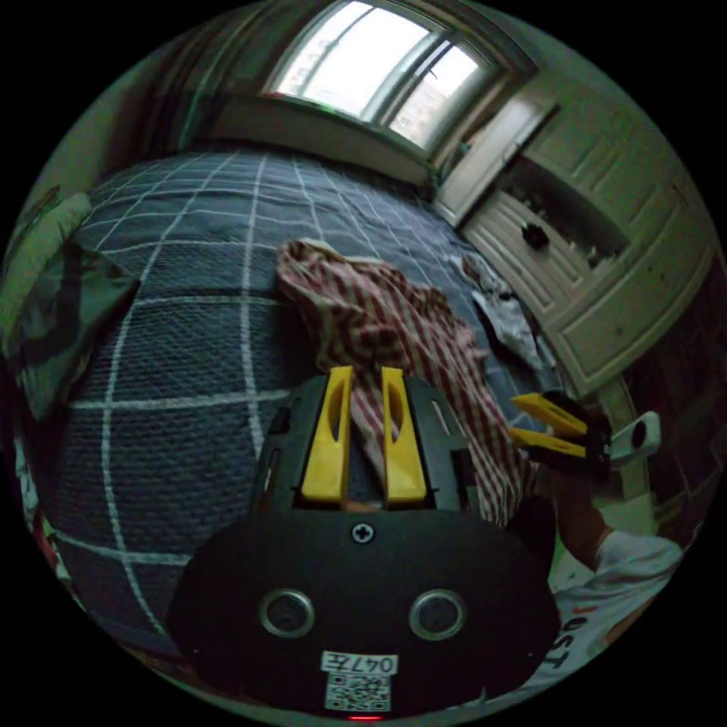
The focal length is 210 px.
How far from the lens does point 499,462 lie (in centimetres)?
36.0

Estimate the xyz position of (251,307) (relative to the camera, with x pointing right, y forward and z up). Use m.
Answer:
(-0.162, 0.267, 0.087)

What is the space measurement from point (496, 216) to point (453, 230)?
1.102 feet

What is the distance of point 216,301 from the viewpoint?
0.24 m

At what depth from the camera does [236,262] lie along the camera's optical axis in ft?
0.95

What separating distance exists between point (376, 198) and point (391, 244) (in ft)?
2.02

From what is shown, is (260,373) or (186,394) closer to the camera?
(186,394)

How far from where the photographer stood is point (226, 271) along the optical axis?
0.27 m

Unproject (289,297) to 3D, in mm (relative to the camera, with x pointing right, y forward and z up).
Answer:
(-113, 290, 106)

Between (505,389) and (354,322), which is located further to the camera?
(505,389)

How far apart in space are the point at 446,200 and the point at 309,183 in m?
1.22

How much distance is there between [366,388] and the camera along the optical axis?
0.28m

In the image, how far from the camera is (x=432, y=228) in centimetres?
111.1

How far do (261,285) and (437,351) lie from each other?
33.6 centimetres

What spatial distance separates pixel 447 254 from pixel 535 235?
0.64m

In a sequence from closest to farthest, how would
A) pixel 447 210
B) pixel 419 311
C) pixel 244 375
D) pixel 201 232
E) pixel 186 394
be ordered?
pixel 186 394
pixel 244 375
pixel 201 232
pixel 419 311
pixel 447 210

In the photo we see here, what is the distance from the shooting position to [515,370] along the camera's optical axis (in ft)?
2.07

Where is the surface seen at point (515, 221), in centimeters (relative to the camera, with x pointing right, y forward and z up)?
(95.2, 97.0, 94.9)

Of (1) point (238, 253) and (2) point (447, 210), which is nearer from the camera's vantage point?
(1) point (238, 253)

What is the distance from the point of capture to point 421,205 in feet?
4.54

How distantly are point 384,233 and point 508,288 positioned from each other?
675 mm

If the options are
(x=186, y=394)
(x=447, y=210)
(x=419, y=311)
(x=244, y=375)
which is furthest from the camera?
(x=447, y=210)

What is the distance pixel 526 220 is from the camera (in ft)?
2.98
